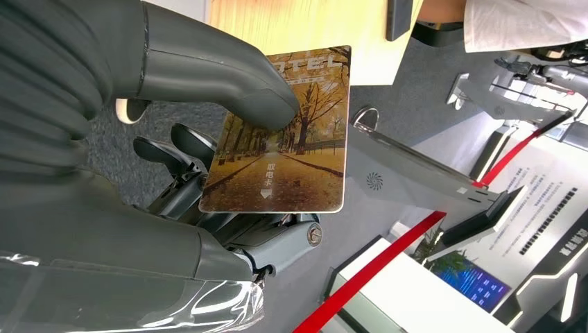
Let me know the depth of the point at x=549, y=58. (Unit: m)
1.677
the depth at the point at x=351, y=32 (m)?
0.459
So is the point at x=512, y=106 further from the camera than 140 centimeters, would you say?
yes
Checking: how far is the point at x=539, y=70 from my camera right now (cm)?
167.4
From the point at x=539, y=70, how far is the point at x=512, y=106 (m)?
1.777
